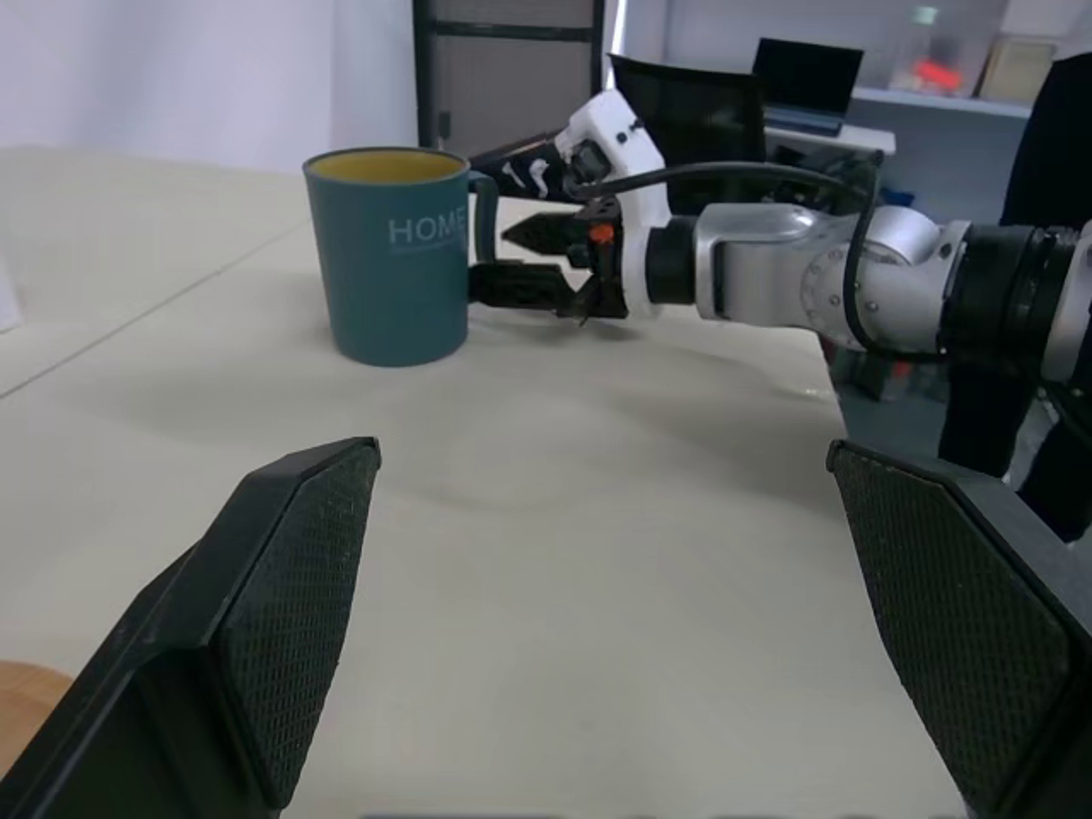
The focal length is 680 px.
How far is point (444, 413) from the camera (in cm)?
32.3
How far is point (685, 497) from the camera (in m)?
0.281
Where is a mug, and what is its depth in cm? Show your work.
Location: (394, 258)
Edge pixels: (319, 256), (466, 256)
Size in pixels = 466 − 319 = 147 px
Real size ≈ 7.4 cm
Depth = focal length × real size ÷ size in pixels = 680 × 7.4 ÷ 147 = 34.2 cm
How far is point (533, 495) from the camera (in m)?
0.278
